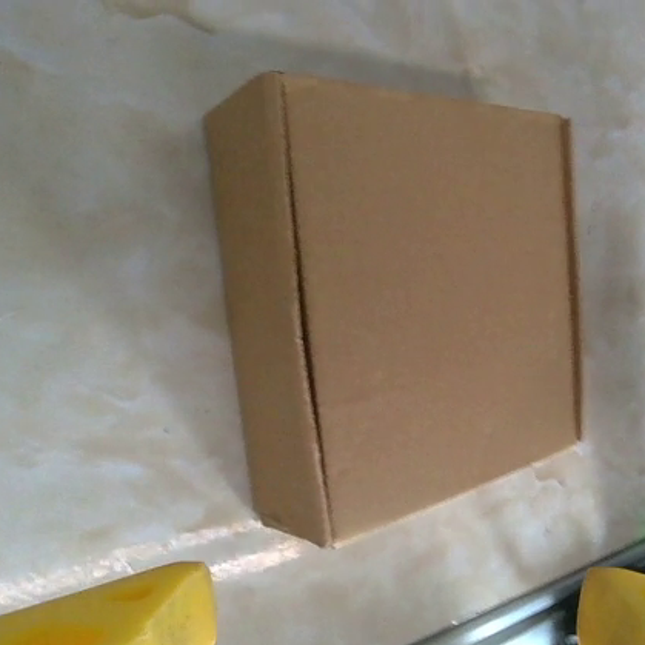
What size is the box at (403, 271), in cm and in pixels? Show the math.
Real size ≈ 14.8 cm
Edges: (382, 90), (431, 503)
Apparent size = √((431 − 382)² + (503 − 90)²) = 416 px
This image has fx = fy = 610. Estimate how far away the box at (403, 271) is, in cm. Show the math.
Distance from the camera = focal length × real size ÷ apparent size = 610 × 14.8 ÷ 416 = 21.7 cm
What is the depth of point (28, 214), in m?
0.184
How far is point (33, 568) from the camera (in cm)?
19.2
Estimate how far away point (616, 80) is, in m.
0.380
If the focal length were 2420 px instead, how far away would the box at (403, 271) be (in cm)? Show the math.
Distance from the camera = focal length × real size ÷ apparent size = 2420 × 14.8 ÷ 416 = 86.1 cm
